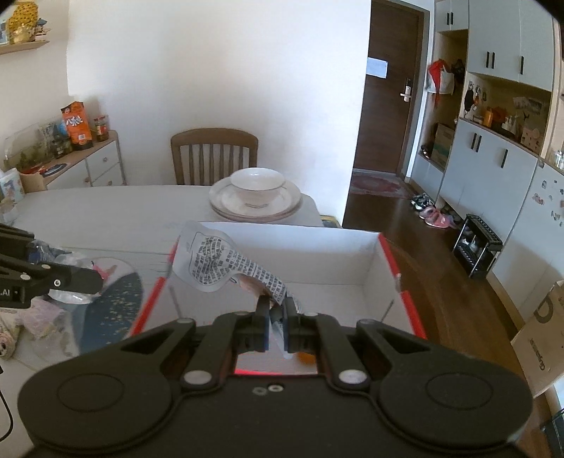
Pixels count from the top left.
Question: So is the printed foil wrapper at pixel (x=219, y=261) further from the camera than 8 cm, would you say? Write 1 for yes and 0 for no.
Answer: 1

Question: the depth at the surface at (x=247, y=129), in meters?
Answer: About 1.206 m

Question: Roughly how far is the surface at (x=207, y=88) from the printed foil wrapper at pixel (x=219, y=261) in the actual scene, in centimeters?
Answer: About 122.7 cm

